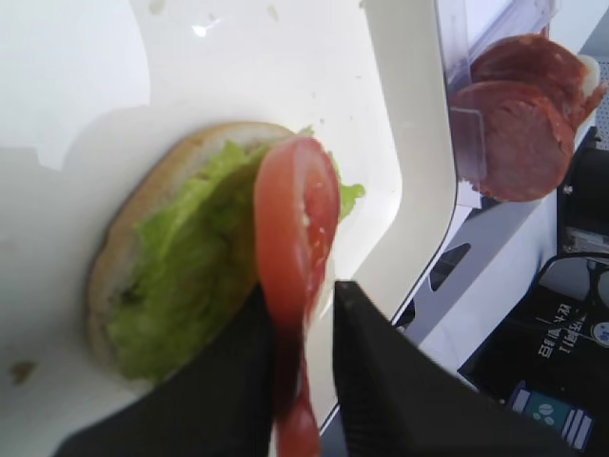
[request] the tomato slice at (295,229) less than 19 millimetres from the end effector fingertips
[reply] no
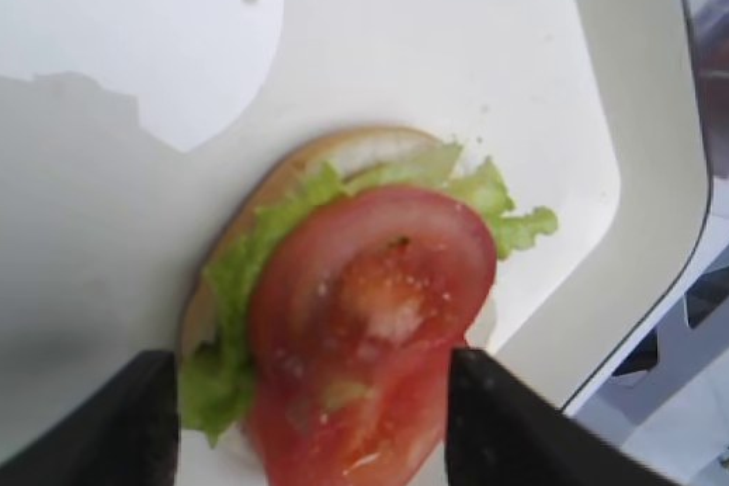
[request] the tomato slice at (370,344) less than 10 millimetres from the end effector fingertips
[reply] no
